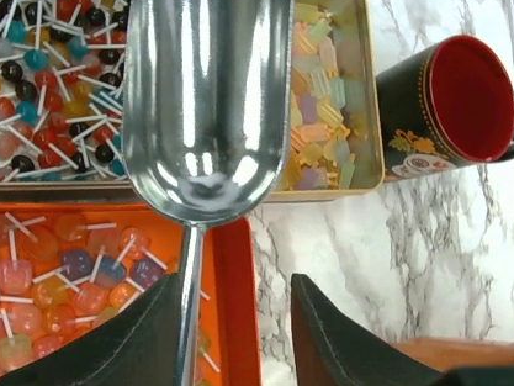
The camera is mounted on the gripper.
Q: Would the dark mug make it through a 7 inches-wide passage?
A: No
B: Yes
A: B
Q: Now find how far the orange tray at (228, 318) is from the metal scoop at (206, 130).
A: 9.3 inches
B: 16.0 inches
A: A
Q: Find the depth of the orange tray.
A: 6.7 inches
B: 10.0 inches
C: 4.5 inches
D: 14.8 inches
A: D
